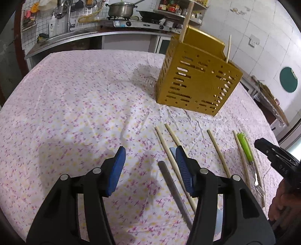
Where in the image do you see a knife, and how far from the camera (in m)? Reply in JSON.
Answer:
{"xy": [173, 186], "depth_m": 0.137}

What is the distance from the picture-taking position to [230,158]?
186mm

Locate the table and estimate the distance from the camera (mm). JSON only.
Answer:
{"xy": [74, 105], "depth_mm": 179}

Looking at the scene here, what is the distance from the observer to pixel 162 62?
366 millimetres

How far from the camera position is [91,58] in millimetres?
302

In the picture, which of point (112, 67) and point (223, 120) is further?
point (112, 67)

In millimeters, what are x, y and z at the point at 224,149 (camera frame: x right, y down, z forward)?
(151, 60, 195)

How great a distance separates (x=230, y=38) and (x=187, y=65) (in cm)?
17.7

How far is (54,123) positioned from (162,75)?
0.218m

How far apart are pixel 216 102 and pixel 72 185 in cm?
27.1

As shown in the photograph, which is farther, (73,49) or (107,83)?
(73,49)

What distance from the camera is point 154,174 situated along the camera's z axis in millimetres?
143

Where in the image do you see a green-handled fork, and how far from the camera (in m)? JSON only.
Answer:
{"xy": [246, 149], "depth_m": 0.203}

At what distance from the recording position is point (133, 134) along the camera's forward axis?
174 mm

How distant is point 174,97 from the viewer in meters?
0.223

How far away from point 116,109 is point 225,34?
183.3 centimetres

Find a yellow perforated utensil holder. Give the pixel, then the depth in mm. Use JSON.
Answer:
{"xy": [197, 79], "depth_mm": 187}

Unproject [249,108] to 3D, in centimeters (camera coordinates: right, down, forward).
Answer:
(41.4, -5.2, 35.4)

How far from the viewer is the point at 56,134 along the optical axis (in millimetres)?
137

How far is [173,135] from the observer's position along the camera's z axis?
7.39 inches

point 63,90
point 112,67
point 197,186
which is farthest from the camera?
point 112,67
